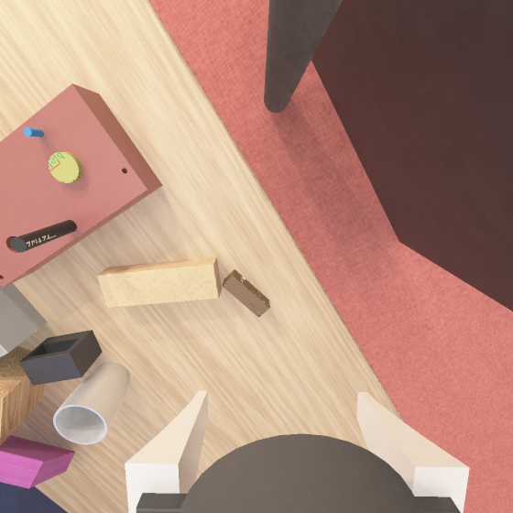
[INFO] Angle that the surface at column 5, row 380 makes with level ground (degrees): 90
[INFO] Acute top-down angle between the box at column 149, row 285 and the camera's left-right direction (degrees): 6
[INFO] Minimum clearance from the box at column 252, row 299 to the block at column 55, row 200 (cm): 12
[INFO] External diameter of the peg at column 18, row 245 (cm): 1
